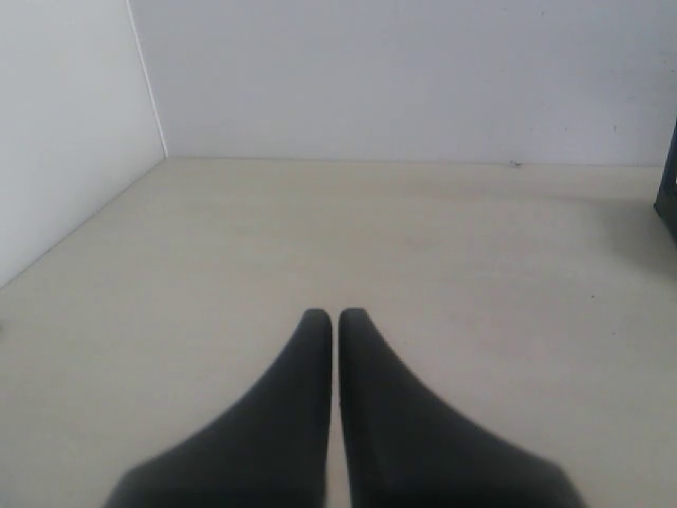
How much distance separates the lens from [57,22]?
1.942ft

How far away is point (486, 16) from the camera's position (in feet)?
1.974

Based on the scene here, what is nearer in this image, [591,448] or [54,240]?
[591,448]

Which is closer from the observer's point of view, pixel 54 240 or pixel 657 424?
pixel 657 424

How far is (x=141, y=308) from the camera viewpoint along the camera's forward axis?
47.4 cm

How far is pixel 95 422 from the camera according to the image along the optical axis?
366mm

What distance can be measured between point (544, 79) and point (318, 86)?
0.282 meters

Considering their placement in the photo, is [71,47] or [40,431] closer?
[40,431]

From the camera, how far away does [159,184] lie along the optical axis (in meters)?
0.733

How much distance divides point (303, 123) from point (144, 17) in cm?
25.5

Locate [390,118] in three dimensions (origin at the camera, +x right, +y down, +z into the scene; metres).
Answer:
(0.073, -0.151, 0.698)

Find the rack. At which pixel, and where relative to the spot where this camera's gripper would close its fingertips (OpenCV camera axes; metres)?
(669, 192), offset (0.325, -0.070, 0.397)

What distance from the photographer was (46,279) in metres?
0.538

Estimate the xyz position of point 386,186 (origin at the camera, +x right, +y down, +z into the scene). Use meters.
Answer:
(0.063, -0.055, 0.655)

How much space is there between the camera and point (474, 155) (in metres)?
0.696

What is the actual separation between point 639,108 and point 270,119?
470mm

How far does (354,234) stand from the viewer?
55.5 centimetres

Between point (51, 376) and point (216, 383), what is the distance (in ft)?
0.446
